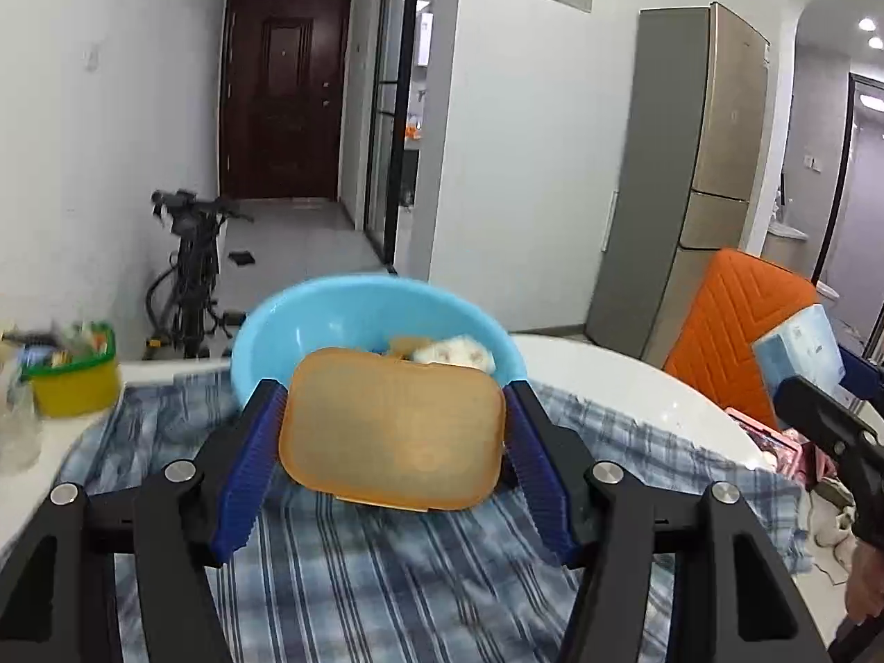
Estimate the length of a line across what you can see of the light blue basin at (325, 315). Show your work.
True span ≈ 30.3 cm
Edges: (232, 344), (500, 324)
Apparent span = sqrt((500 - 232)^2 + (344 - 324)^2) = 269 px
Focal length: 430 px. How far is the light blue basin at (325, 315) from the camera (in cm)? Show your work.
Depth = focal length * true span / apparent span = 430 * 30.3 / 269 = 48.4 cm
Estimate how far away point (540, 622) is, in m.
0.265
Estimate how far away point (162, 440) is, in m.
0.417
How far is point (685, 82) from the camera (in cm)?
134.9
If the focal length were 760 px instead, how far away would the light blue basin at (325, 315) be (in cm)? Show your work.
Depth = focal length * true span / apparent span = 760 * 30.3 / 269 = 85.6 cm
